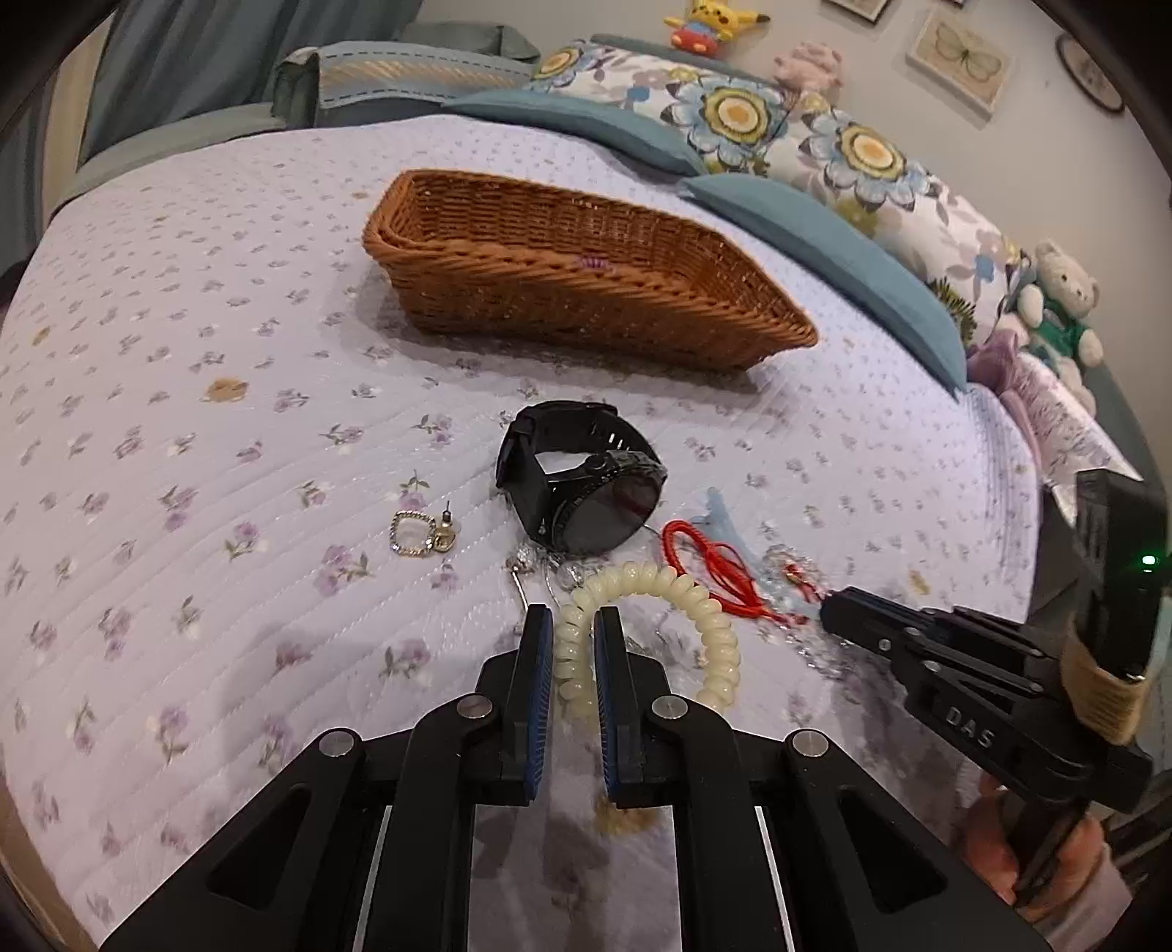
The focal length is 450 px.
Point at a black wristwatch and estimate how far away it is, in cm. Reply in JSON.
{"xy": [584, 510], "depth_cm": 15.1}
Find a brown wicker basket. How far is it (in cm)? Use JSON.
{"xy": [498, 255], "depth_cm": 18.6}
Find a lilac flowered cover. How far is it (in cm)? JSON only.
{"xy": [221, 401], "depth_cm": 15.0}
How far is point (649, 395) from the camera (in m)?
0.257
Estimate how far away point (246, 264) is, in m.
0.218
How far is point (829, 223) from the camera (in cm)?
63.5
